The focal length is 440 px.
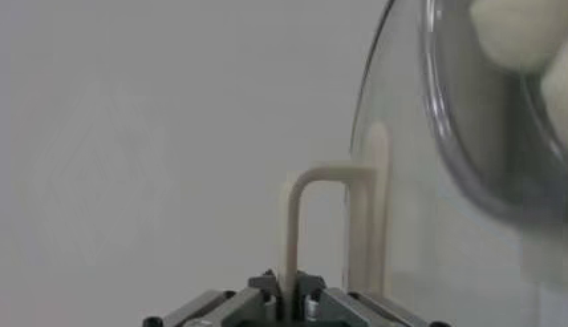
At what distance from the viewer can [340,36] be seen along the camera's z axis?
515 mm

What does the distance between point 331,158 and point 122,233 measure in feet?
0.927

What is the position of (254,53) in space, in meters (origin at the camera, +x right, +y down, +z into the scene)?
(-0.036, -0.129, 0.523)

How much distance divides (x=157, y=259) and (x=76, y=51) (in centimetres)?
28.0

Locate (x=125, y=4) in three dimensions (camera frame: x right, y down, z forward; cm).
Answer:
(-19.1, -19.0, 52.1)

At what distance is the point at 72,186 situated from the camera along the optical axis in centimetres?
55.6

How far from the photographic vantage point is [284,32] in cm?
51.8

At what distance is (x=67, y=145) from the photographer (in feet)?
1.805

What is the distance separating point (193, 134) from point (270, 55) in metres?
0.134

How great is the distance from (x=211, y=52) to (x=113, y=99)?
0.136 m

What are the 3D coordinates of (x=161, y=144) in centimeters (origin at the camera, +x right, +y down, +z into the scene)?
(-15.3, -2.4, 54.0)

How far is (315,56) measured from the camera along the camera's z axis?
519 millimetres

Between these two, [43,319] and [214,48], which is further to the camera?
[43,319]

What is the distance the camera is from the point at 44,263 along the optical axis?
569 mm

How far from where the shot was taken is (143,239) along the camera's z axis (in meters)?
0.553

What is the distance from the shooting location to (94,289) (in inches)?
22.20

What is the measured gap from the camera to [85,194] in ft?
1.824

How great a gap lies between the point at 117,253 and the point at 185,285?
0.098 metres

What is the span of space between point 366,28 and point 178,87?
0.233m

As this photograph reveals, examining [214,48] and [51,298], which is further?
[51,298]
